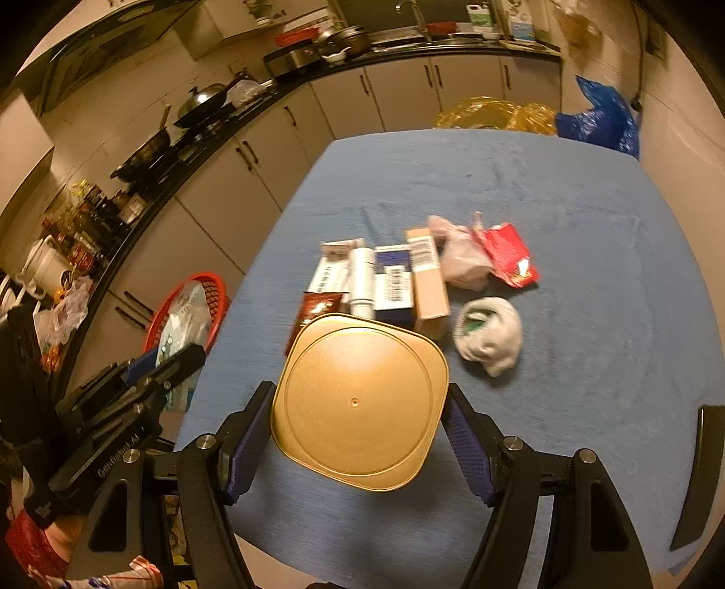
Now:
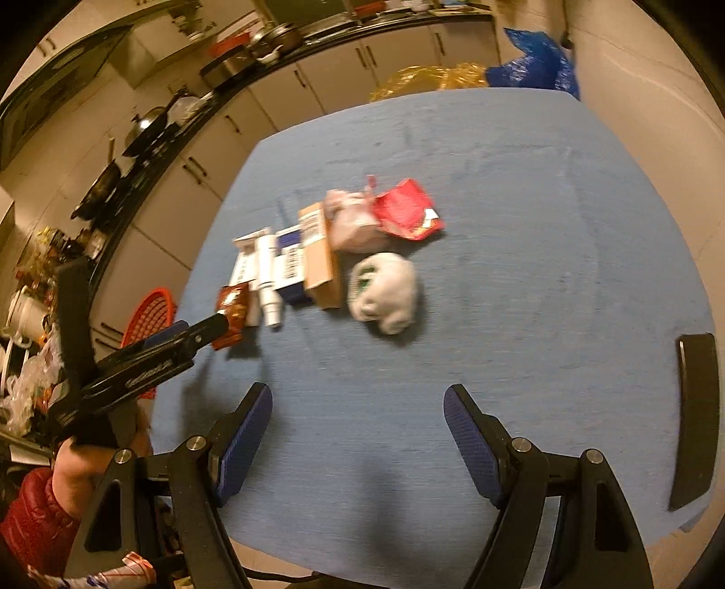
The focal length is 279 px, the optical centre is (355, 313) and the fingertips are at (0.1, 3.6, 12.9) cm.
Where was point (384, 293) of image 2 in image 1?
[506, 340]
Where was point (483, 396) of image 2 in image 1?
[556, 441]
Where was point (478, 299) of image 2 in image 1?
[561, 353]
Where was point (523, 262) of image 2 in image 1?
[597, 324]
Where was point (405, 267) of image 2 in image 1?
[517, 316]
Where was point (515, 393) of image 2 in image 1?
[580, 441]
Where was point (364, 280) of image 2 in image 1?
[473, 319]
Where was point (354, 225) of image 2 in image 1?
[471, 263]
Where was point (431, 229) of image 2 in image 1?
[528, 279]
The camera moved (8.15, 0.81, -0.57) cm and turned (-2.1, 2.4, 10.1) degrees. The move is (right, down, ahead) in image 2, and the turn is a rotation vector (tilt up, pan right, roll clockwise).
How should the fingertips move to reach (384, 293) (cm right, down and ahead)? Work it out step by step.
Match in image 1: (506, 340)
Lens distortion: too large to triangulate
Depth ≈ 19.4 cm
Right of the camera = (x - centre x) × depth / focal length = (384 - 355) × 19.4 / 279 = 2.0 cm
Down from the camera = (y - centre y) × depth / focal length = (293 - 313) × 19.4 / 279 = -1.4 cm
From the fingertips = (right, down, depth) - fingertips = (2.0, -1.4, 19.4) - (0.1, 3.6, 12.9) = (1.9, -5.0, 6.5) cm
If I closed now, would that point be between the fingertips? no
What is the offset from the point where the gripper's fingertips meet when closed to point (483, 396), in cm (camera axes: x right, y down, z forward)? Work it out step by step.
Match in image 1: (556, 441)
Lens distortion: too large to triangulate
Depth ≈ 18.7 cm
Right of the camera ≈ 9.6 cm
Down from the camera ≈ 6.3 cm
From the fingertips = (right, down, depth) - fingertips = (9.6, 6.3, 18.7) - (0.1, 3.6, 12.9) = (9.5, 2.7, 5.8) cm
If I closed now, would that point be between the fingertips? no
